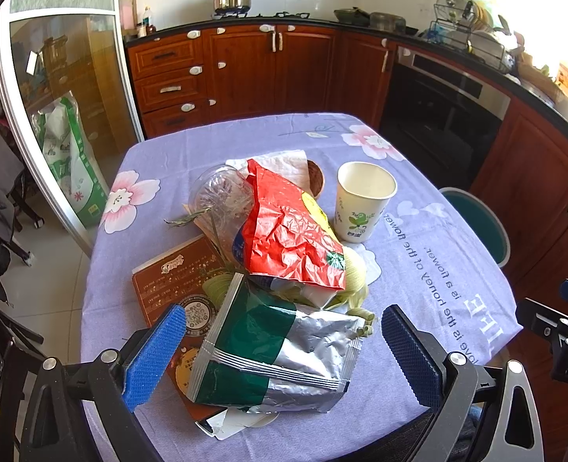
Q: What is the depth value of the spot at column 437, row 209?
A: 352 millimetres
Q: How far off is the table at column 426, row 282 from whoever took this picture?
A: 258 millimetres
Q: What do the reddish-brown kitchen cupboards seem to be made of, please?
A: Wood
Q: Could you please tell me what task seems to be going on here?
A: Clearing rubbish off the table
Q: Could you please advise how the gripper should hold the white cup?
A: Gently, to avoid crushing it
